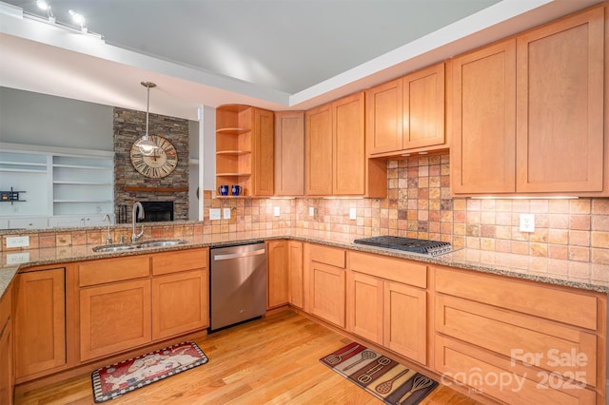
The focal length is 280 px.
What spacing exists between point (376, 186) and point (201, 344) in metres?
2.19

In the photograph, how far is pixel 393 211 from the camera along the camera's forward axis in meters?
2.82

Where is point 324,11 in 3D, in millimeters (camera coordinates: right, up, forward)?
(177, 1652, 2455)

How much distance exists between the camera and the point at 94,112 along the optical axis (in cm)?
640

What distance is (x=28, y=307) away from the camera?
1.87m

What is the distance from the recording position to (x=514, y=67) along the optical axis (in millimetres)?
1797

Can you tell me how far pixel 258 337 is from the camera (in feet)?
8.82

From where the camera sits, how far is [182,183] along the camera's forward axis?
697 centimetres

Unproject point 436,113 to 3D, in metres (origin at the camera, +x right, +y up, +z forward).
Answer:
(1.02, 0.69, 2.19)

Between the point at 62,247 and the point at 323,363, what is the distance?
236 cm

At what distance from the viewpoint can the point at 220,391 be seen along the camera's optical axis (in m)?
1.93

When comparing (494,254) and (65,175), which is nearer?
(494,254)

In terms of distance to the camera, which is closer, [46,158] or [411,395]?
[411,395]

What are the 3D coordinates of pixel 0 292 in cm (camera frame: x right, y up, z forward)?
(-137, -40, 128)

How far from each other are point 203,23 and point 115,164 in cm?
508

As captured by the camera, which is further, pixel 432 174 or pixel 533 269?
pixel 432 174

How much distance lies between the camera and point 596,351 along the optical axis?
1340 mm

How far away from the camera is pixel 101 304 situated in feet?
7.00

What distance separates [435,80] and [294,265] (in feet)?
7.27

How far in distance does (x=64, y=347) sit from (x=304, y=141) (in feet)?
9.21

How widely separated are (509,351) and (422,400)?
0.64 m

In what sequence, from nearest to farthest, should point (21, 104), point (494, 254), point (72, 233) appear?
point (494, 254), point (72, 233), point (21, 104)

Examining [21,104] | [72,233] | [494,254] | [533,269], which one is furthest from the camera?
[21,104]
